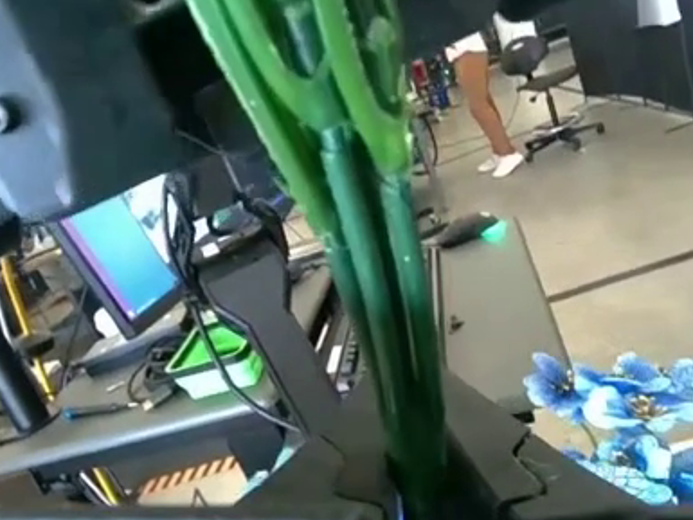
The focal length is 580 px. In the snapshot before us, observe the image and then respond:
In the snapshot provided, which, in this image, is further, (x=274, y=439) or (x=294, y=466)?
(x=274, y=439)

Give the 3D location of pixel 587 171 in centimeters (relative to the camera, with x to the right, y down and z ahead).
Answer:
(157.5, -57.5, 380.8)

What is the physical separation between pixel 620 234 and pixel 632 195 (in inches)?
19.24

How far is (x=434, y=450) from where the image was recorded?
76mm

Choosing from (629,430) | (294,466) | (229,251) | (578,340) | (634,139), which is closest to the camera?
(294,466)

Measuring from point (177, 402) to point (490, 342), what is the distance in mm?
404

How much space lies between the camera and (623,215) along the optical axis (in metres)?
3.018

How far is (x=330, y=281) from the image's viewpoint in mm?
964

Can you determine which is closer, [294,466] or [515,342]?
[294,466]

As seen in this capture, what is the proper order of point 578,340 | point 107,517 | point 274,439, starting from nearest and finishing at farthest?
point 107,517 → point 274,439 → point 578,340

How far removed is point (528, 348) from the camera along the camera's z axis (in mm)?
696

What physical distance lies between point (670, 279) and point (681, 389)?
2.436 meters

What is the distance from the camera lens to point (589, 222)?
3090 mm

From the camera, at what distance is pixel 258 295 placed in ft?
1.555

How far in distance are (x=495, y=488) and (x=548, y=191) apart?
12.864 feet

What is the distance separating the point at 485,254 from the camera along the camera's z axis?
1001 millimetres

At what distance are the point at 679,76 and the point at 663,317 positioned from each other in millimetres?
2424

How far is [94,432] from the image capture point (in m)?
0.748

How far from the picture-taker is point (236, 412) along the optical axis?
67.4cm

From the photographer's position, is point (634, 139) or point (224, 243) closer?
point (224, 243)

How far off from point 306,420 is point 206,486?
2.043 metres

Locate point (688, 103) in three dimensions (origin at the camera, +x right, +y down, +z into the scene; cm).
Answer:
(225.6, -103.3, 383.7)

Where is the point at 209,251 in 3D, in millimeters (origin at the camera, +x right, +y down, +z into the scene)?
(-115, -7, 493)
